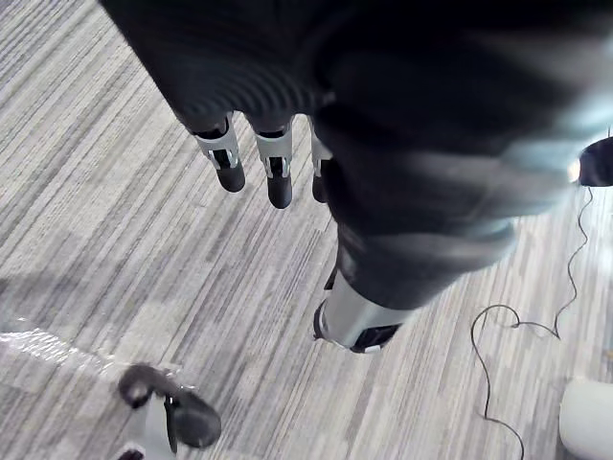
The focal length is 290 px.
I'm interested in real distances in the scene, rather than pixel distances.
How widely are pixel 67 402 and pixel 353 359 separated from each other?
0.558m

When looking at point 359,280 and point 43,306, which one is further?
point 43,306

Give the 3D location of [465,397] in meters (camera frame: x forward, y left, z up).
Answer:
(0.947, -0.494, -0.514)

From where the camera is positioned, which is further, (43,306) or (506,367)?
(506,367)

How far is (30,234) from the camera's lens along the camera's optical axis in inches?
18.41

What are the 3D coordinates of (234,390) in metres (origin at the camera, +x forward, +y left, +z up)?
(0.589, 0.163, -0.306)

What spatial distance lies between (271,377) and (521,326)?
1.026 meters

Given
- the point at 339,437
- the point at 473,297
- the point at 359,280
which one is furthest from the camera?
the point at 473,297

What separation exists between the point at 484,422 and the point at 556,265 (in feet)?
2.467

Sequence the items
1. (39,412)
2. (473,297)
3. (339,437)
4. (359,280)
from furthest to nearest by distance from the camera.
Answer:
(473,297) → (339,437) → (39,412) → (359,280)

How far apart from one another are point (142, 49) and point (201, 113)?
2.5 cm

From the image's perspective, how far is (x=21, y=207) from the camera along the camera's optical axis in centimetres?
46.6

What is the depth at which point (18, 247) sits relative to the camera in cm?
46.0

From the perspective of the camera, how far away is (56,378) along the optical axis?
46.9cm

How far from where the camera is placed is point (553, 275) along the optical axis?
125.4 centimetres

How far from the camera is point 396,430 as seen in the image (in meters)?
0.782

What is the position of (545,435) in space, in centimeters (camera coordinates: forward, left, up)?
(120.9, -97.2, -82.4)

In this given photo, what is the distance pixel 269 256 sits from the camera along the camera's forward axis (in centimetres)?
63.1

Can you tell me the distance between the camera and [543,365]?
47.49 inches

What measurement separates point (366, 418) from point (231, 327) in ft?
1.398

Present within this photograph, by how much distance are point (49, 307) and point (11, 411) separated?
0.540 feet

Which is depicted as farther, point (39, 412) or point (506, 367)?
point (506, 367)

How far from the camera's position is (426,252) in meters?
0.077
